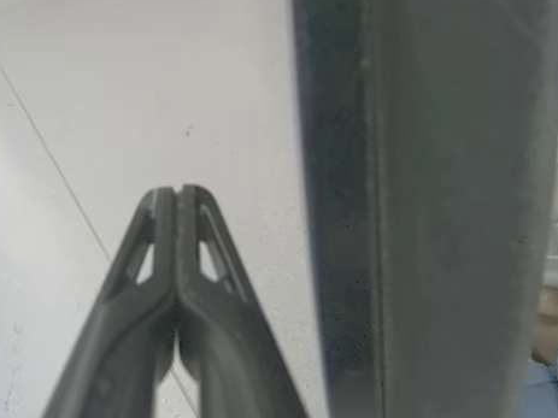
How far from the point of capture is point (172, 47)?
1368mm

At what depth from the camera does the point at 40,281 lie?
82.5cm

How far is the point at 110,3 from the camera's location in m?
1.647

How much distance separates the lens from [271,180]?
38.00 inches

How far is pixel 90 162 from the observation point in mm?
1030

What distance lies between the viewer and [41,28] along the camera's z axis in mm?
1548

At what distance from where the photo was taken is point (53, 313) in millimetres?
778

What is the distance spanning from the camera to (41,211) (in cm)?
94.3

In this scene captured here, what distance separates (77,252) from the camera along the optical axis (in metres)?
0.867
